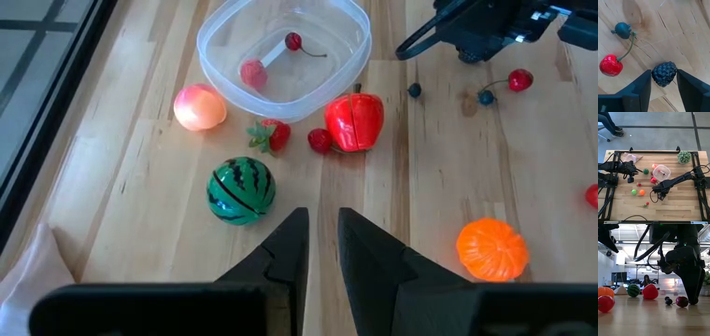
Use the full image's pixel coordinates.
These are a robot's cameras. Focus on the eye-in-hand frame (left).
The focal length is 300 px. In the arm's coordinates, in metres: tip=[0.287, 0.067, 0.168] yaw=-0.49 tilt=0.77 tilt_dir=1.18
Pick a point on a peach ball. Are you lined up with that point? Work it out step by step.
Peach ball: pixel (198, 107)
Going straight down, the gripper lands at: (332, 272)
Offset right in the image: about -0.130 m
Offset up in the image: about 0.157 m
Image right, in the arm's axes = (cos(yaw), sin(yaw)) = (cos(-0.49), sin(-0.49)) = (0.882, -0.471)
Image up, in the arm's axes = (-sin(yaw), cos(yaw)) = (0.471, 0.882)
Move = offset right * image right + offset up * image up = -0.130 * (0.882, -0.471) + 0.157 * (0.471, 0.882) = (-0.041, 0.200) m
New position = tip + move = (0.287, 0.067) + (-0.041, 0.200) = (0.246, 0.267) m
Length of the move = sqrt((-0.041)^2 + 0.200^2) = 0.204 m
Lined up (within 0.02 m)? 0.204 >= 0.02, so no
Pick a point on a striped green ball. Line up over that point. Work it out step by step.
Striped green ball: pixel (241, 189)
Going straight down, the gripper lands at: (332, 272)
Offset right in the image: about -0.071 m
Offset up in the image: about 0.059 m
Image right, in the arm's axes = (cos(yaw), sin(yaw)) = (cos(-0.49), sin(-0.49)) = (0.882, -0.471)
Image up, in the arm's axes = (-sin(yaw), cos(yaw)) = (0.471, 0.882)
Move = offset right * image right + offset up * image up = -0.071 * (0.882, -0.471) + 0.059 * (0.471, 0.882) = (-0.035, 0.085) m
New position = tip + move = (0.287, 0.067) + (-0.035, 0.085) = (0.252, 0.152) m
Length of the move = sqrt((-0.035)^2 + 0.085^2) = 0.092 m
Already lined up (within 0.02 m)? 0.092 >= 0.02, so no
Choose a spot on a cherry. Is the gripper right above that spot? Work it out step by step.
Cherry: pixel (294, 42)
Going straight down, the gripper lands at: (332, 272)
Offset right in the image: about -0.035 m
Offset up in the image: about 0.260 m
Image right, in the arm's axes = (cos(yaw), sin(yaw)) = (cos(-0.49), sin(-0.49)) = (0.882, -0.471)
Image up, in the arm's axes = (-sin(yaw), cos(yaw)) = (0.471, 0.882)
Move = offset right * image right + offset up * image up = -0.035 * (0.882, -0.471) + 0.260 * (0.471, 0.882) = (0.092, 0.246) m
New position = tip + move = (0.287, 0.067) + (0.092, 0.246) = (0.379, 0.313) m
Length of the move = sqrt(0.092^2 + 0.246^2) = 0.263 m
Lined up (within 0.02 m)? 0.263 >= 0.02, so no
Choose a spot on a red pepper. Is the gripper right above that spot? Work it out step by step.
Red pepper: pixel (355, 122)
Going straight down, the gripper lands at: (332, 272)
Offset right in the image: about 0.027 m
Offset up in the image: about 0.128 m
Image right, in the arm's axes = (cos(yaw), sin(yaw)) = (cos(-0.49), sin(-0.49)) = (0.882, -0.471)
Image up, in the arm's axes = (-sin(yaw), cos(yaw)) = (0.471, 0.882)
Move = offset right * image right + offset up * image up = 0.027 * (0.882, -0.471) + 0.128 * (0.471, 0.882) = (0.084, 0.100) m
New position = tip + move = (0.287, 0.067) + (0.084, 0.100) = (0.371, 0.167) m
Length of the move = sqrt(0.084^2 + 0.100^2) = 0.131 m
Lined up (within 0.02 m)? 0.131 >= 0.02, so no
